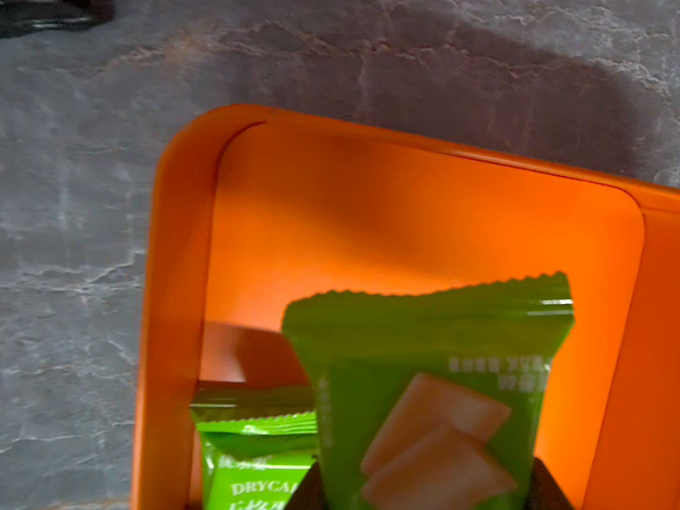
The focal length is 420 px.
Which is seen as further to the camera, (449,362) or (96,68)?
(96,68)

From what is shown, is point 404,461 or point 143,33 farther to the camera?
point 143,33

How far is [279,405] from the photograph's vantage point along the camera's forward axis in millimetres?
163

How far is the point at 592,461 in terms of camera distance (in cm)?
19.1

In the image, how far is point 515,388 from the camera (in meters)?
0.069

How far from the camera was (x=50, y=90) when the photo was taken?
166 millimetres

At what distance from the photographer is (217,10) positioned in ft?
0.519

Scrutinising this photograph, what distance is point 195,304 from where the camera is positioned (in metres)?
0.164

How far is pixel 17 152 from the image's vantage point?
170mm

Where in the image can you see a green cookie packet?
(428,421)

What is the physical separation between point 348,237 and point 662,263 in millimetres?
136

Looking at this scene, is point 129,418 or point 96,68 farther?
point 129,418

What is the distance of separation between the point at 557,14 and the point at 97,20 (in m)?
0.167

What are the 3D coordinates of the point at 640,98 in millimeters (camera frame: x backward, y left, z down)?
(-158, -130, -64)

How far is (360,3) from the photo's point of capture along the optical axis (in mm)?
156

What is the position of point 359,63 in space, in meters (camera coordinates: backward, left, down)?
(-0.160, -0.009, -0.068)

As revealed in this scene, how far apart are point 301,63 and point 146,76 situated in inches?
2.10

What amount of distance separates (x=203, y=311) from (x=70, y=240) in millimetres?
51
